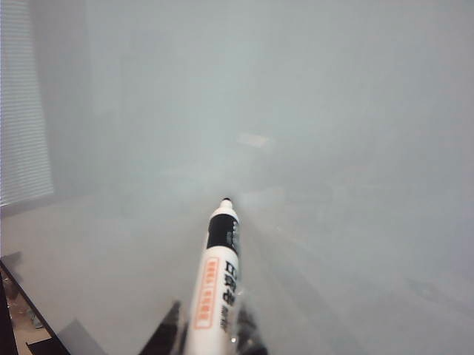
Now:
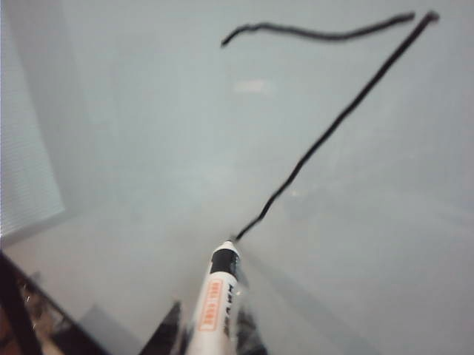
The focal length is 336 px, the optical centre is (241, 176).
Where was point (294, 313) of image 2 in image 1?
out of view
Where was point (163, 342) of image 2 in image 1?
on the gripper
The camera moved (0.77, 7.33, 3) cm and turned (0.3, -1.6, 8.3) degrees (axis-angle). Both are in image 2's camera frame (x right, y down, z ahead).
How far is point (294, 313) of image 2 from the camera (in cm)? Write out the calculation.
In image 1: out of view, so can't triangulate
Depth ≈ 19.1 cm
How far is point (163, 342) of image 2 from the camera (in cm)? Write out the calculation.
In image 1: it moves with the camera, so can't triangulate
Depth ≈ 8.0 cm
